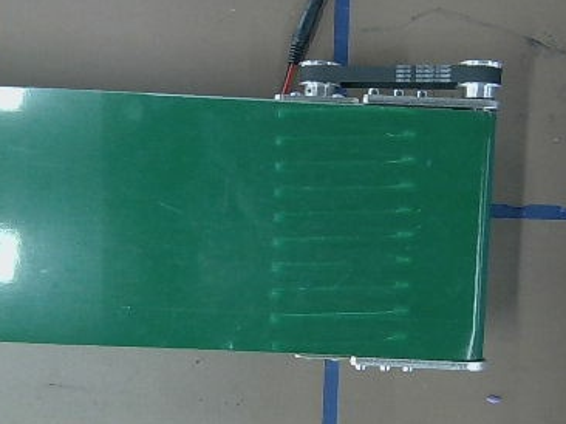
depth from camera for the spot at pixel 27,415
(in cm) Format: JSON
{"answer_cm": 50.2}
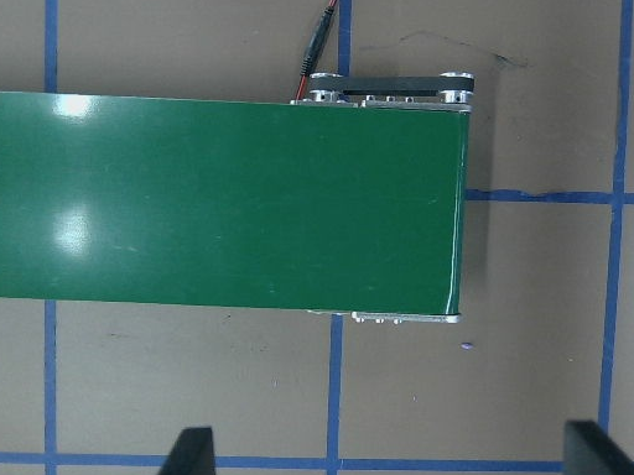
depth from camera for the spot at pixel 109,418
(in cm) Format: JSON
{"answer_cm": 50.6}
